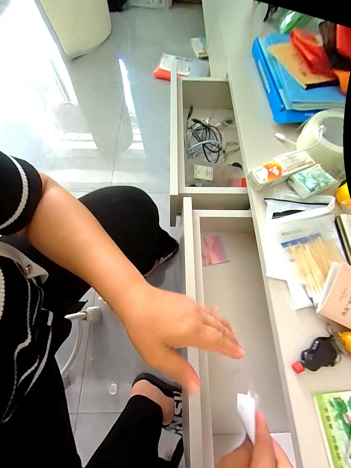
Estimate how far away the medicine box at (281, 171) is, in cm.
38.5
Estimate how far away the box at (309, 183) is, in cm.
37.8
